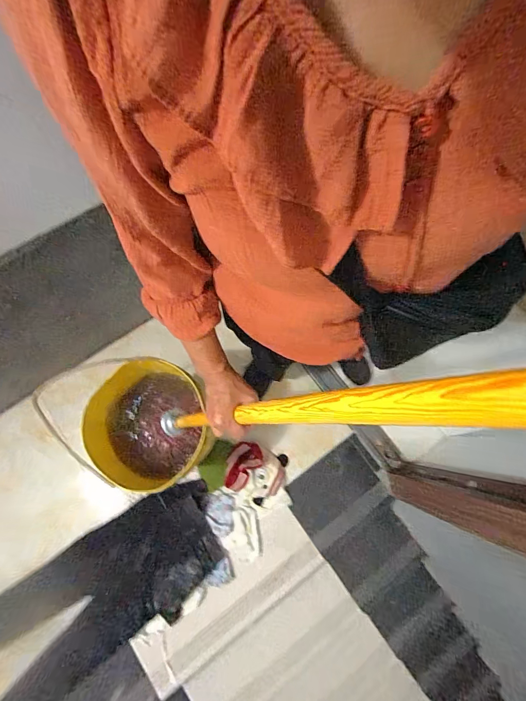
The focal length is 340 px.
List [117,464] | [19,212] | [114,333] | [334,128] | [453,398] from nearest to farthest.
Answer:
[334,128] → [453,398] → [19,212] → [117,464] → [114,333]

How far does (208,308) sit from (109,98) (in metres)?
0.281

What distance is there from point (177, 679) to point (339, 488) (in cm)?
72.3

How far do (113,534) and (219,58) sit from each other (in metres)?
1.219

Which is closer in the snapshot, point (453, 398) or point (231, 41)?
point (231, 41)

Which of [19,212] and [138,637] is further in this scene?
[138,637]

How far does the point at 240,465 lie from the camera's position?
1061 millimetres

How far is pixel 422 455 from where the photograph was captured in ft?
3.580

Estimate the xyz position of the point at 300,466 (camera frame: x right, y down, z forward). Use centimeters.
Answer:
(12.7, 38.7, 112.7)

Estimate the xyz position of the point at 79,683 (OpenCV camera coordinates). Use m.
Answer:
(-0.571, 1.037, 1.048)

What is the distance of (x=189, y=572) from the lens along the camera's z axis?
1.012 metres

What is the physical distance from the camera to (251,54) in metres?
0.122

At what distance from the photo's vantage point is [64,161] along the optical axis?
0.648 metres

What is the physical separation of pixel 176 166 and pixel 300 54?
0.278ft

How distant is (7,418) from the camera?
1117 mm

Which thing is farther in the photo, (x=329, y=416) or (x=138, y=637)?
(x=138, y=637)

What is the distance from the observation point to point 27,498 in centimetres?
112.2

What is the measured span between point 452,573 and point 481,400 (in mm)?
1898

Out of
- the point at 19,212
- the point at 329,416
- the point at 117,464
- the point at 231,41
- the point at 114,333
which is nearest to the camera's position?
the point at 231,41

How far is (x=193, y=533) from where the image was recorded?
3.439ft

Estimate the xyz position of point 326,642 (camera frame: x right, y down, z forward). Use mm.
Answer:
(224, 1039, 1198)

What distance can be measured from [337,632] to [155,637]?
0.647 meters

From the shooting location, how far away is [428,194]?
18.6cm
